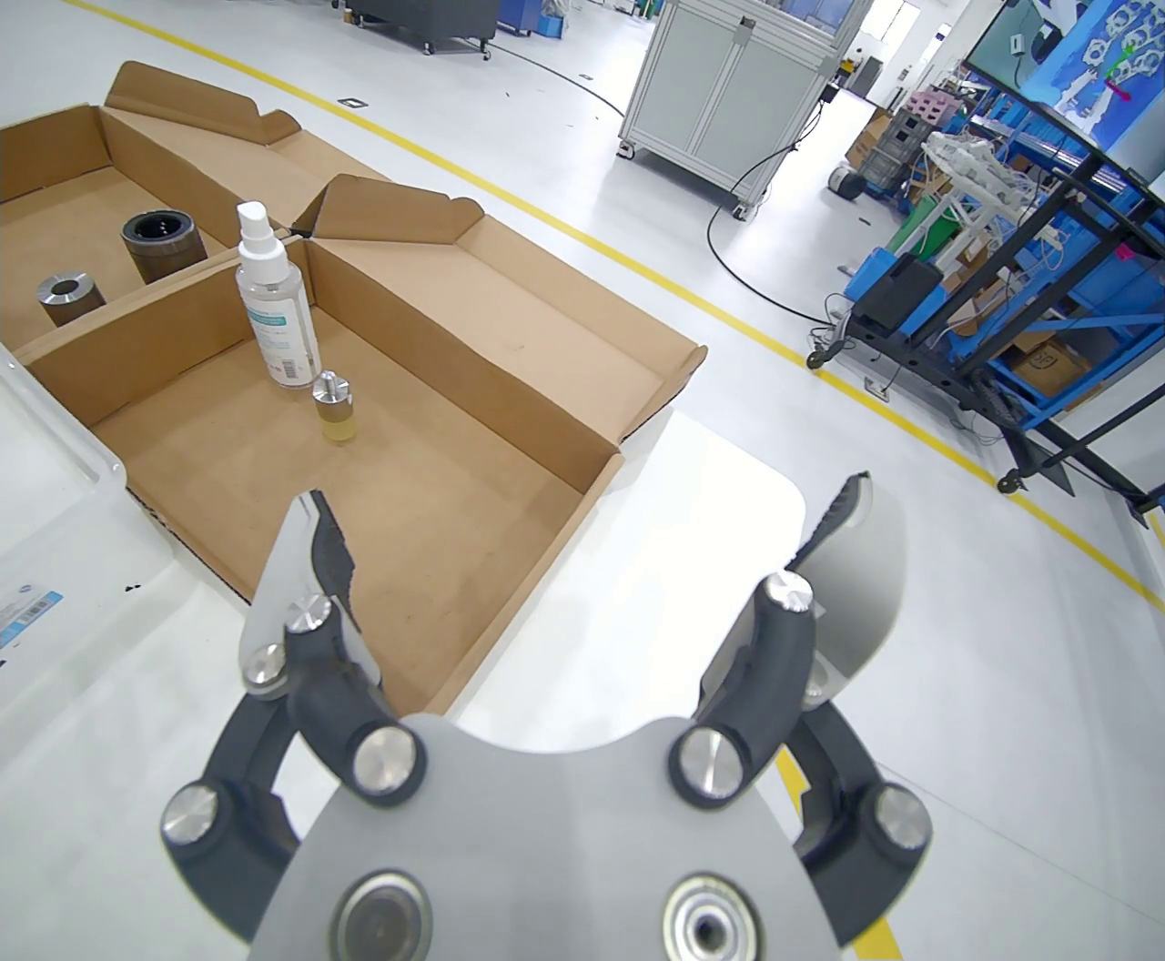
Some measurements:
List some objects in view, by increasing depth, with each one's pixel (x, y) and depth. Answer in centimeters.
white spray bottle: [272, 289]; 28.3 cm
small metal cylinder: [332, 394]; 30.5 cm
small metal cylinder: [159, 244]; 31.0 cm
cardboard box: [498, 387]; 35.7 cm
gray metal cabinet: [722, 85]; 206.4 cm
cardboard box: [870, 136]; 336.0 cm

